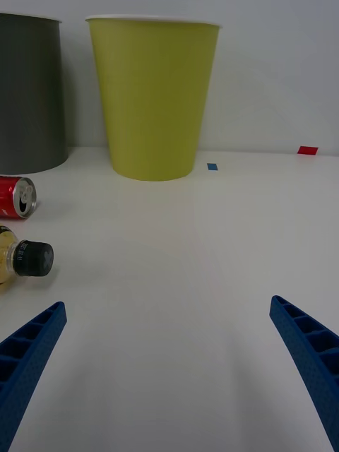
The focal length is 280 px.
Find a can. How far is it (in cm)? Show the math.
Location: (14, 196)
Opposite edges: (18, 176), (18, 217)
Apparent size = 217 − 176 = 41 px
Actual size ≈ 5.1 cm
Depth = focal length × actual size ÷ apparent size = 280 × 5.1 ÷ 41 = 34.8 cm
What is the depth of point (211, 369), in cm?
20.2
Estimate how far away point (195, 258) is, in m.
0.31
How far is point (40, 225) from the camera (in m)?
0.35
